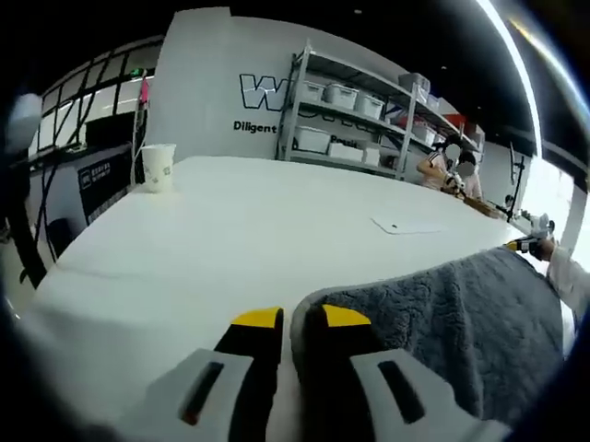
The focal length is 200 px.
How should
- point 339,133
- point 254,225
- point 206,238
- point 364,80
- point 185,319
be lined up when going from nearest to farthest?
point 185,319, point 206,238, point 254,225, point 364,80, point 339,133

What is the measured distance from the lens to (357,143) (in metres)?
2.643

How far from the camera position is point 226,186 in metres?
0.366

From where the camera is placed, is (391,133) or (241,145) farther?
(391,133)

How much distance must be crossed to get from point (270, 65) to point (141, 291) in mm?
2644

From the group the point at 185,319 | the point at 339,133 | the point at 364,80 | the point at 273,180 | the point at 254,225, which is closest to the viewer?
the point at 185,319

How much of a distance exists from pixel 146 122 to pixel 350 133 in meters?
2.688

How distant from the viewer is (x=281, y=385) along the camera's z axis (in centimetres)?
7.5

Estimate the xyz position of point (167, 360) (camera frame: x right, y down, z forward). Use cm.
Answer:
(-7.4, 7.9, 6.9)

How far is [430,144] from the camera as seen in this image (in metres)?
2.332

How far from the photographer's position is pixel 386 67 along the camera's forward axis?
212.9 centimetres

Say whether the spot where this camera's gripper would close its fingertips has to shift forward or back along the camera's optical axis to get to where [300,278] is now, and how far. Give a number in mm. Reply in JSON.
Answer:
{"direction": "forward", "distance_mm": 38}

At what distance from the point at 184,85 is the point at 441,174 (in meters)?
2.848

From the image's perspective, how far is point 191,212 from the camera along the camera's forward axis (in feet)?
0.784

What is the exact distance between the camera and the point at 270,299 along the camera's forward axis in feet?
0.440

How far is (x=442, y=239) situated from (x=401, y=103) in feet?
10.426

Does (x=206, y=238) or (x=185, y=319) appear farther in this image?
(x=206, y=238)

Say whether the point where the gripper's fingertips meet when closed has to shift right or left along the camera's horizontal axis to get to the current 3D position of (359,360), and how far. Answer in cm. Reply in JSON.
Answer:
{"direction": "right", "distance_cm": 2.5}

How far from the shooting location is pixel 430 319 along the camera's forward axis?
0.117m

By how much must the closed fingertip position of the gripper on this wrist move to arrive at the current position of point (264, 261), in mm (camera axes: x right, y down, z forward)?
(-30, -13, 51)

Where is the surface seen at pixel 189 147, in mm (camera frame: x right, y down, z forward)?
(-1340, -898, 1995)

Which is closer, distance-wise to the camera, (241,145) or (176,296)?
(176,296)

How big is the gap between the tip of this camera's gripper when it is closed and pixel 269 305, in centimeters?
2.1

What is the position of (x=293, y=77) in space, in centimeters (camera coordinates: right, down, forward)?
(-6.7, -178.8, 195.2)

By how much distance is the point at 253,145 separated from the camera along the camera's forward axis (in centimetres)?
226.5

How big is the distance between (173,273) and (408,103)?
10.833ft
